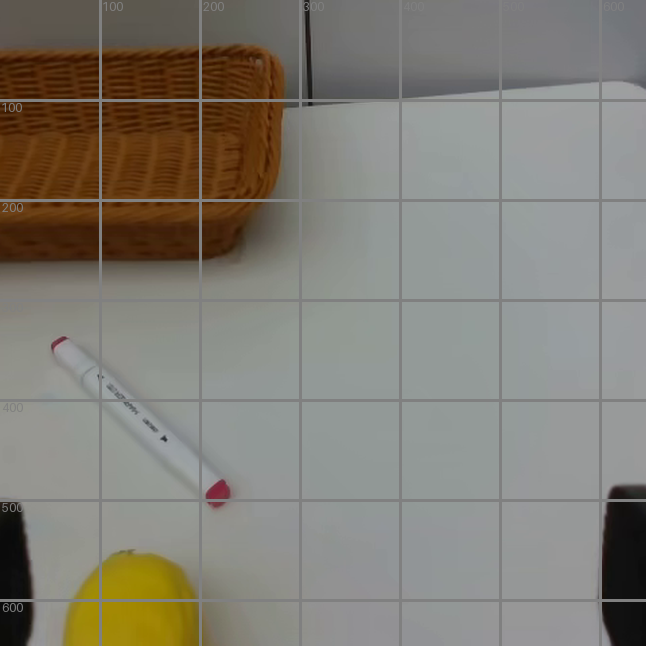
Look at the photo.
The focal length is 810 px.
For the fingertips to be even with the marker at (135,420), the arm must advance 0.287 m.
